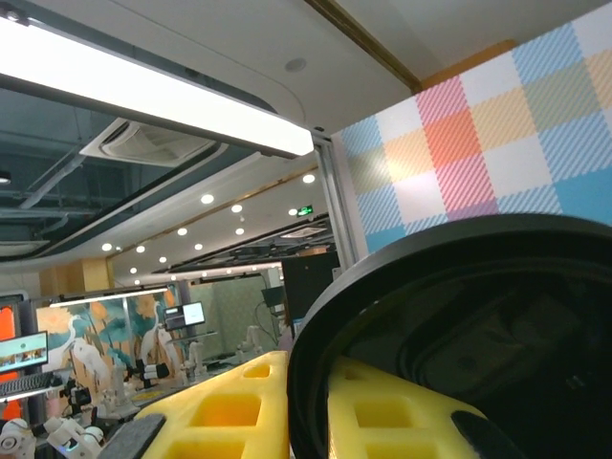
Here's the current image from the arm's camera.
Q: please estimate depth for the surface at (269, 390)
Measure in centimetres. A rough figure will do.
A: 7 cm
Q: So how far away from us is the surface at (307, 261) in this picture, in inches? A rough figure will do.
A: 38 in
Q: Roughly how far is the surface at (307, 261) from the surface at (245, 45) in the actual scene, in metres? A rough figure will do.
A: 1.89 m
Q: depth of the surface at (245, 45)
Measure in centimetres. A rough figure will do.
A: 235 cm
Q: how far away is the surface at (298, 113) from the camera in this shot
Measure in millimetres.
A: 3351 mm
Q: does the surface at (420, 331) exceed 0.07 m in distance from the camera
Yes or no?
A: yes
